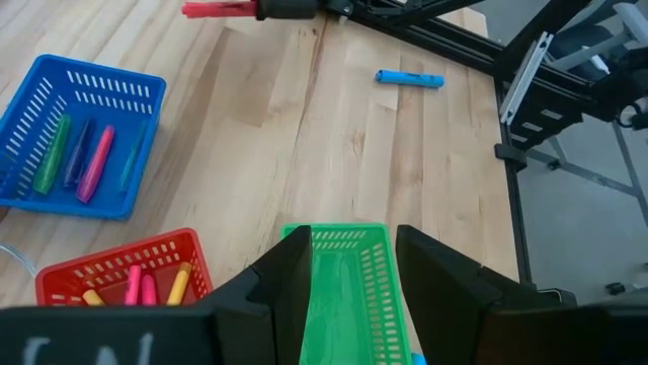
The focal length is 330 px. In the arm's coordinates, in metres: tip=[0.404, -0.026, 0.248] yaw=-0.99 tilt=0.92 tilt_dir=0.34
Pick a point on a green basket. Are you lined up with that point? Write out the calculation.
Green basket: at (356, 330)
Where the gripper would land, going straight down: (261, 331)
Gap right in the image ~ 0.098 m
Gap up in the image ~ 0.004 m
Image right, in the arm's axes = (cos(yaw), sin(yaw)) = (cos(-0.99), sin(-0.99)) = (0.549, -0.836)
Image up, in the arm's axes = (-sin(yaw), cos(yaw)) = (0.836, 0.549)
Move = gap right * image right + gap up * image up = 0.098 * (0.549, -0.836) + 0.004 * (0.836, 0.549) = (0.057, -0.080) m
Goal = tip + move = (0.404, -0.026) + (0.057, -0.080) = (0.461, -0.106) m
Distance to move = sqrt(0.057**2 + (-0.080)**2) = 0.098 m
Lined up (within 0.02 m)? 0.098 >= 0.02, so no
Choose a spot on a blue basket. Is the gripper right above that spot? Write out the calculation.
Blue basket: at (84, 90)
Where the gripper would land, going straight down: (261, 331)
Gap right in the image ~ -0.213 m
Gap up in the image ~ 0.220 m
Image right, in the arm's axes = (cos(yaw), sin(yaw)) = (cos(-0.99), sin(-0.99)) = (0.549, -0.836)
Image up, in the arm's axes = (-sin(yaw), cos(yaw)) = (0.836, 0.549)
Move = gap right * image right + gap up * image up = -0.213 * (0.549, -0.836) + 0.220 * (0.836, 0.549) = (0.067, 0.299) m
Goal = tip + move = (0.404, -0.026) + (0.067, 0.299) = (0.471, 0.273) m
Distance to move = sqrt(0.067**2 + 0.299**2) = 0.306 m
Lined up (within 0.02 m)? 0.306 >= 0.02, so no
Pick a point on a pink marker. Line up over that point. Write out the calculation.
Pink marker: at (136, 270)
Where the gripper would land, going straight down: (261, 331)
Gap right in the image ~ -0.117 m
Gap up in the image ~ 0.041 m
Image right, in the arm's axes = (cos(yaw), sin(yaw)) = (cos(-0.99), sin(-0.99)) = (0.549, -0.836)
Image up, in the arm's axes = (-sin(yaw), cos(yaw)) = (0.836, 0.549)
Move = gap right * image right + gap up * image up = -0.117 * (0.549, -0.836) + 0.041 * (0.836, 0.549) = (-0.030, 0.120) m
Goal = tip + move = (0.404, -0.026) + (-0.030, 0.120) = (0.374, 0.094) m
Distance to move = sqrt((-0.030)**2 + 0.120**2) = 0.124 m
Already lined up (within 0.02 m)? 0.124 >= 0.02, so no
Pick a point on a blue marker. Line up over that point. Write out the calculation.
Blue marker: at (388, 76)
Where the gripper would land, going straight down: (261, 331)
Gap right in the image ~ 0.155 m
Gap up in the image ~ 0.365 m
Image right, in the arm's axes = (cos(yaw), sin(yaw)) = (cos(-0.99), sin(-0.99)) = (0.549, -0.836)
Image up, in the arm's axes = (-sin(yaw), cos(yaw)) = (0.836, 0.549)
Move = gap right * image right + gap up * image up = 0.155 * (0.549, -0.836) + 0.365 * (0.836, 0.549) = (0.390, 0.071) m
Goal = tip + move = (0.404, -0.026) + (0.390, 0.071) = (0.794, 0.045) m
Distance to move = sqrt(0.390**2 + 0.071**2) = 0.396 m
Already lined up (within 0.02 m)? 0.396 >= 0.02, so no
